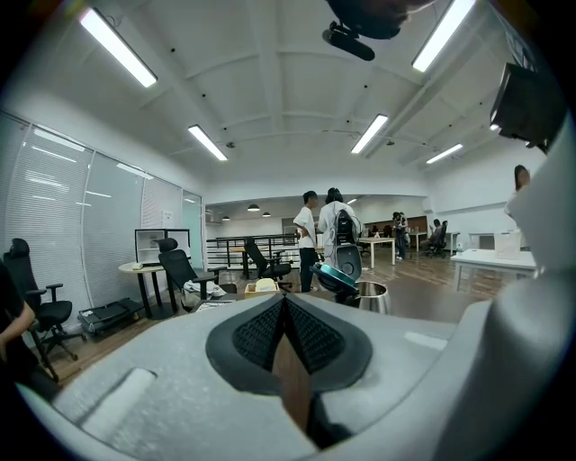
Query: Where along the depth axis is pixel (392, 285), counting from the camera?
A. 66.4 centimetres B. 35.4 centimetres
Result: A
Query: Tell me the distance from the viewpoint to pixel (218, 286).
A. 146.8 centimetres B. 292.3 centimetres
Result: A
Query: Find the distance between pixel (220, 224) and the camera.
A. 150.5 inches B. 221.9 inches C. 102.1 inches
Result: B
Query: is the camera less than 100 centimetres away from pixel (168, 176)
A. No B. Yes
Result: A
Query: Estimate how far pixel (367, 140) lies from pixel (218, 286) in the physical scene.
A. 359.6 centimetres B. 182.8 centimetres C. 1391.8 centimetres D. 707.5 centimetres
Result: A
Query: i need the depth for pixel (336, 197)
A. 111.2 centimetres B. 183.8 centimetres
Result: B
